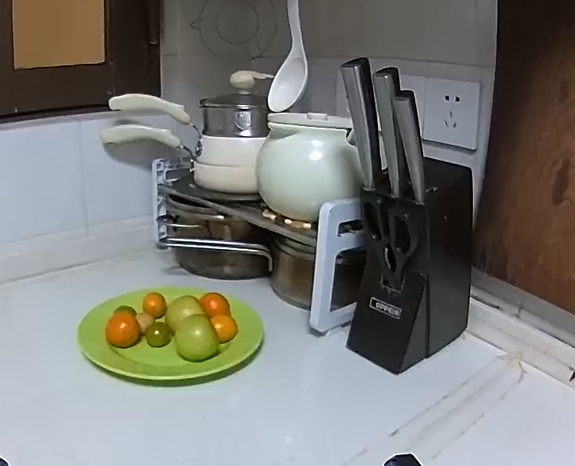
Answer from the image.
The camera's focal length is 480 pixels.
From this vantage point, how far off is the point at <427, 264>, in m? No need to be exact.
0.49 m
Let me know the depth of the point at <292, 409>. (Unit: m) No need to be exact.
0.45 m
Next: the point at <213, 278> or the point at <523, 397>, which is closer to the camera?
the point at <523, 397>
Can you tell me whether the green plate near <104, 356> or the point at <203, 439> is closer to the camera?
the point at <203, 439>
